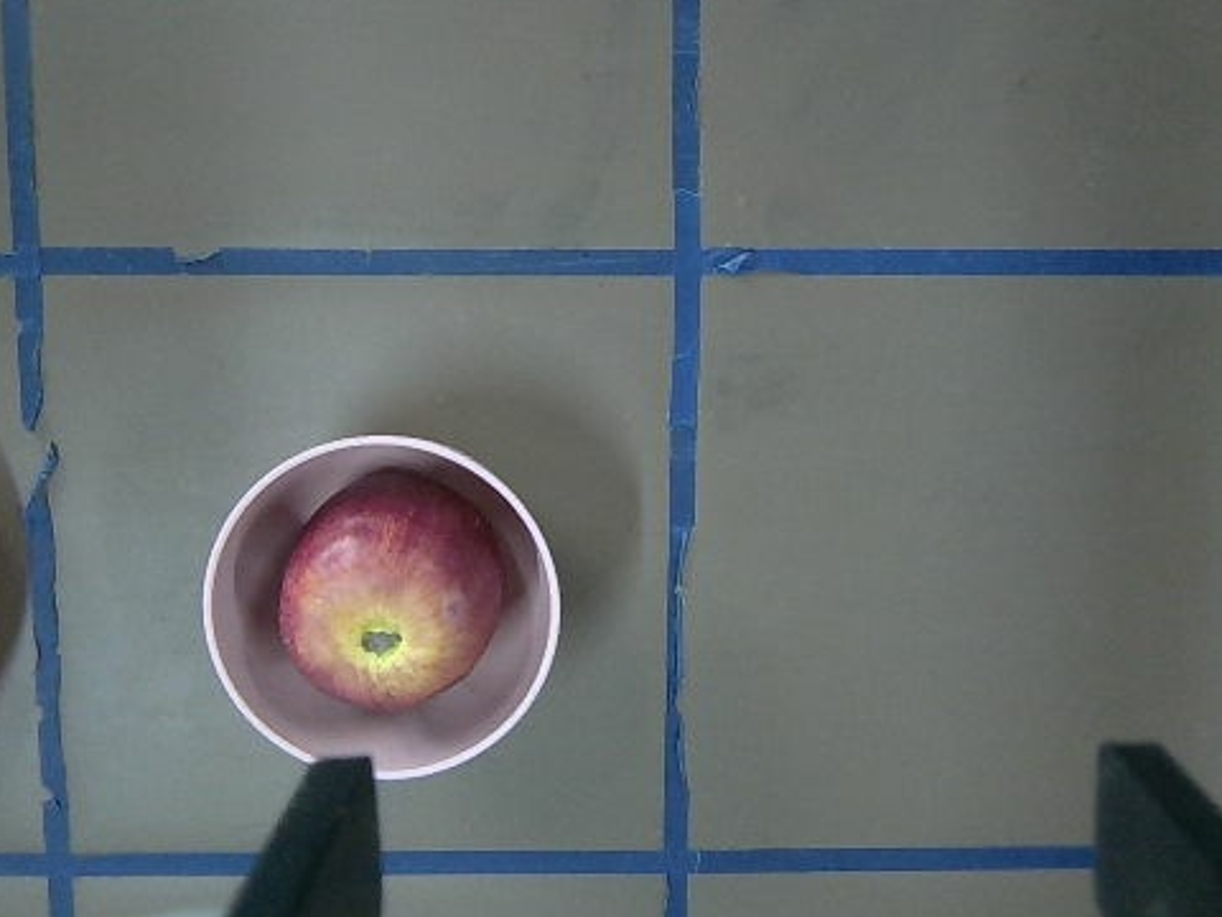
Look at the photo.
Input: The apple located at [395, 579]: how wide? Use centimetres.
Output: The apple located at [395, 579]: about 7.1 cm.
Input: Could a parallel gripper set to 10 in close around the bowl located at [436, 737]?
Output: Yes
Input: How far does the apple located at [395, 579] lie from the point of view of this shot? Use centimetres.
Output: Its depth is about 38.2 cm.
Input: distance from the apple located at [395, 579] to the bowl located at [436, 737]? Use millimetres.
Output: Close to 74 mm.
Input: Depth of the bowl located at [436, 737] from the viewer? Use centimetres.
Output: About 42.0 cm from the camera.
